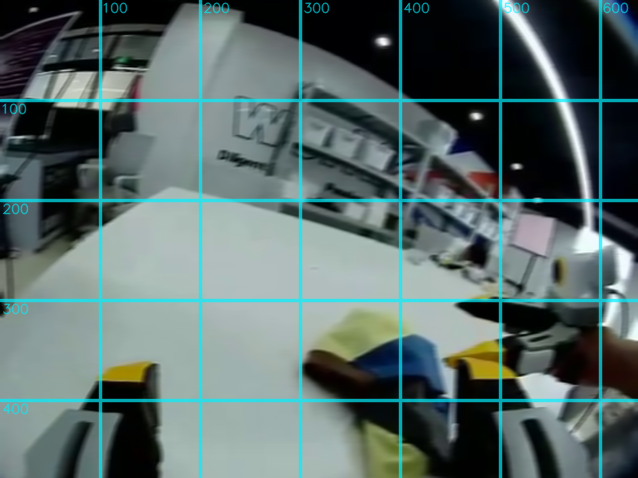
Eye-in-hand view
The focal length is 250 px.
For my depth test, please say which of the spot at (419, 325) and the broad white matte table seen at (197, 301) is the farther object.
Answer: spot at (419, 325)
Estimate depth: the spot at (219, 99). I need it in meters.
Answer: 2.158
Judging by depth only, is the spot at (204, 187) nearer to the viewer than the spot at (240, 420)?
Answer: no
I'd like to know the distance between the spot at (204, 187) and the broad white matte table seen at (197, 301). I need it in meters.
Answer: 0.872
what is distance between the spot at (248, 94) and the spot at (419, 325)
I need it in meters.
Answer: 2.700
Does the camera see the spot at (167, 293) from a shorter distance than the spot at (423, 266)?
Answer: yes
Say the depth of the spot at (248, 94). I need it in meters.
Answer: 2.277
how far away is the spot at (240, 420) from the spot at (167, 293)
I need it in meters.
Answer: 0.197
